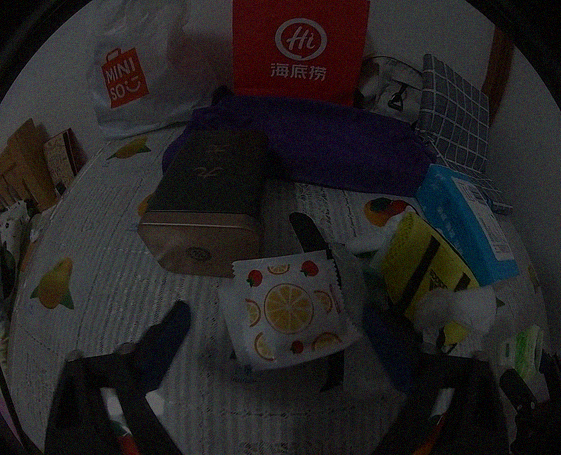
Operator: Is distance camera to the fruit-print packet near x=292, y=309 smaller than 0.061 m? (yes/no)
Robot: no
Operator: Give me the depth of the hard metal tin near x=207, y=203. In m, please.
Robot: 0.123 m
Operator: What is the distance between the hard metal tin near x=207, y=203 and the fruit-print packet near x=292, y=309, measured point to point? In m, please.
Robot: 0.079 m
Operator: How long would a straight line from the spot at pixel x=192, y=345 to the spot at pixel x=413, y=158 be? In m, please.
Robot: 0.373 m
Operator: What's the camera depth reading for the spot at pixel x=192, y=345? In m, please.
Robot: 0.130 m
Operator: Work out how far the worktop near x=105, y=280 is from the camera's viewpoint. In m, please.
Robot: 0.149 m
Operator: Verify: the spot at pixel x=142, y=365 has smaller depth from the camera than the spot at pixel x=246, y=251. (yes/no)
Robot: yes
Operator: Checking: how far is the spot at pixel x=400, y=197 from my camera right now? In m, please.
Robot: 0.241 m
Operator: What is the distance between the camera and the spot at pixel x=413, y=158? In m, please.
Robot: 0.274 m
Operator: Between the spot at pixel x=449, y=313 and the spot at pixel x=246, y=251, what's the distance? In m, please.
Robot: 0.145 m
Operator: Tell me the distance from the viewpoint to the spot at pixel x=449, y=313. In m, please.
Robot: 0.105 m
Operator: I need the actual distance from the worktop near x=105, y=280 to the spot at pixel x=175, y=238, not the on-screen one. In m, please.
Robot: 0.105 m
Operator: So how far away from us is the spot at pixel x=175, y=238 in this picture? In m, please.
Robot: 0.124 m
